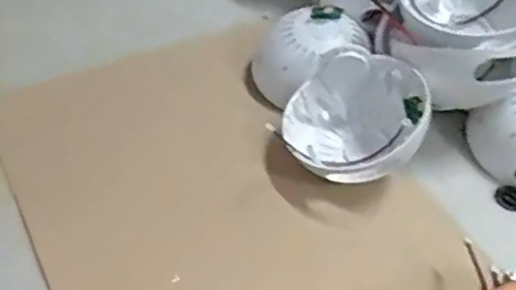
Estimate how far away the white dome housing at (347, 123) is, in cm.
52.7
